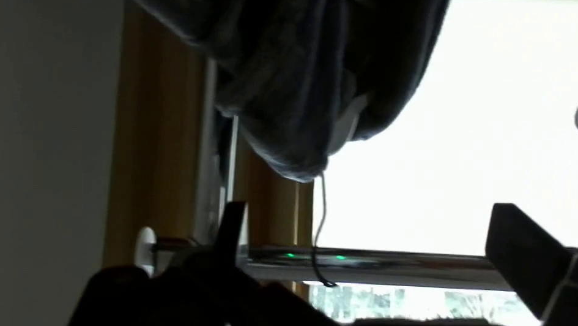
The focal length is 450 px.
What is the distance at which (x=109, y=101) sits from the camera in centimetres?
121.3

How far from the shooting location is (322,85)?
0.839ft

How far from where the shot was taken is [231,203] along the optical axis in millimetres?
152

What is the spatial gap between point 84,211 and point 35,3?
1.990 feet

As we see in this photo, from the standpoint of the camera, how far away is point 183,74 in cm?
110.3

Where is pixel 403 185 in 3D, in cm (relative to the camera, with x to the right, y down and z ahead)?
(32.2, 6.3, 126.5)

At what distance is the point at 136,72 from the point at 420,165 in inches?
31.41

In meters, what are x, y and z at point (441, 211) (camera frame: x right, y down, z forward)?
(0.421, 0.135, 1.249)

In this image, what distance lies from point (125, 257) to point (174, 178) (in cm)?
21.4

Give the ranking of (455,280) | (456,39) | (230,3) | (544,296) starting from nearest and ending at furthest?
(544,296), (230,3), (455,280), (456,39)

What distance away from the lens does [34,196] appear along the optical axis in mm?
1159

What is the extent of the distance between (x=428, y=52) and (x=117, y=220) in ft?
2.804

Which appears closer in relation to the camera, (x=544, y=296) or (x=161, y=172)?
(x=544, y=296)

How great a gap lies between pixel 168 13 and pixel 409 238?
1147mm

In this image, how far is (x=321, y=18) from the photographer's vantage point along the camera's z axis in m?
0.237

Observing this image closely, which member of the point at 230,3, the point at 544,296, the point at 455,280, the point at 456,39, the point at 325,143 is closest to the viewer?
the point at 544,296

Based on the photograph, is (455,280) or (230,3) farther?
(455,280)

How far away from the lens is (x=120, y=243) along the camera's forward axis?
3.397ft

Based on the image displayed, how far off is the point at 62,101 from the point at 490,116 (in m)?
1.190

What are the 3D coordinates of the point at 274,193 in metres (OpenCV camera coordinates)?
(-0.035, 0.072, 1.064)

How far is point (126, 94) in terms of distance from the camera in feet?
3.545

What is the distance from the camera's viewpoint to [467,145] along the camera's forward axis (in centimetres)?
127.9

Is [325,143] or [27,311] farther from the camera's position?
[27,311]
